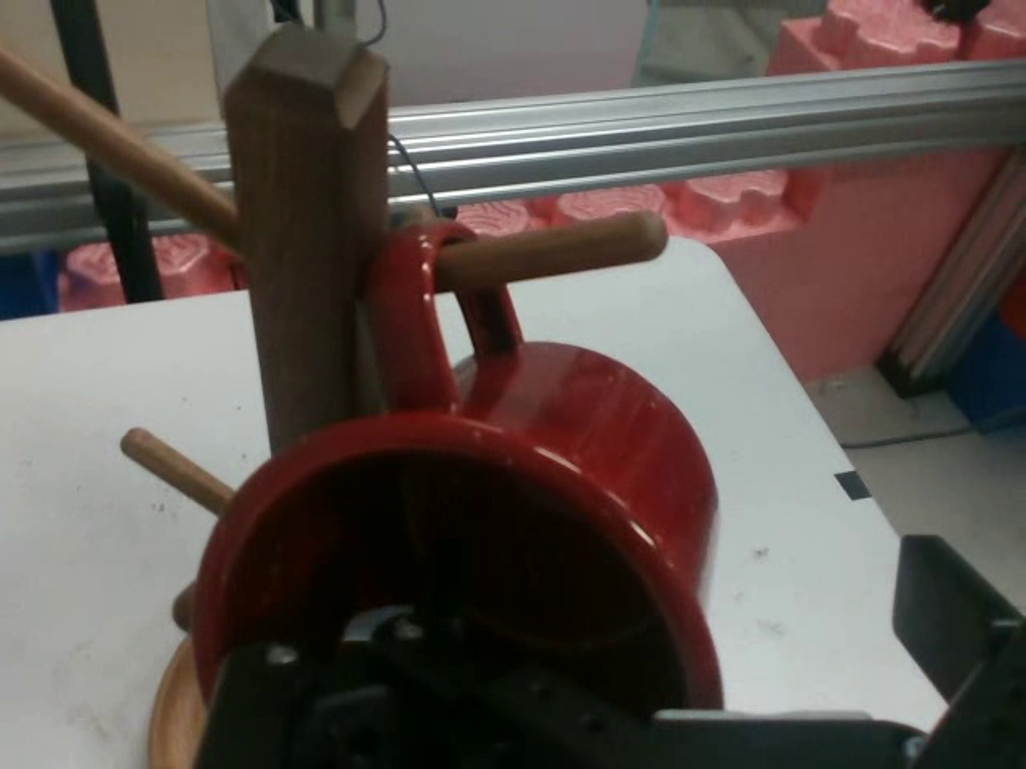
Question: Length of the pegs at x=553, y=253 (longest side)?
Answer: close to 45 millimetres

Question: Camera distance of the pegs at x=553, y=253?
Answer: Maybe 176 millimetres.

